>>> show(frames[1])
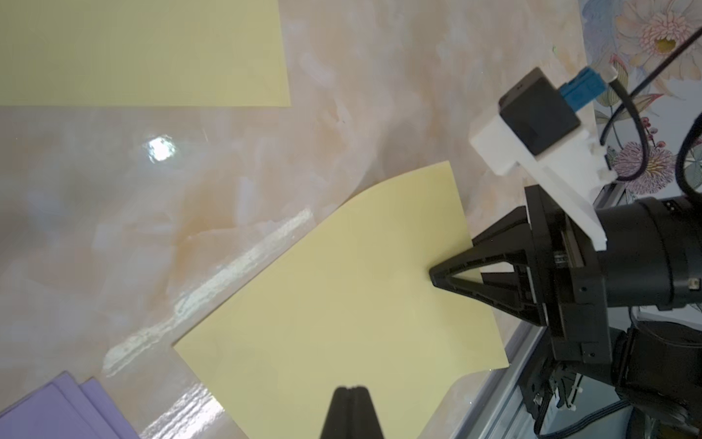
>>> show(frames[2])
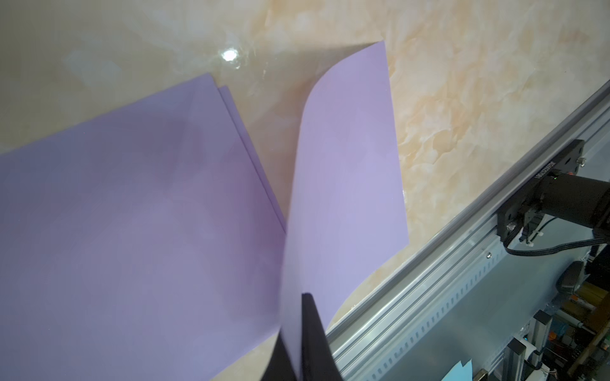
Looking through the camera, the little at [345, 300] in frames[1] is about 0.228 metres away.
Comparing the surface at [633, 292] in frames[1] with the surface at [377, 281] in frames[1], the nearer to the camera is the surface at [633, 292] in frames[1].
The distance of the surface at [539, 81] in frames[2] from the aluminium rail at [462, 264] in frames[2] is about 0.244 metres.
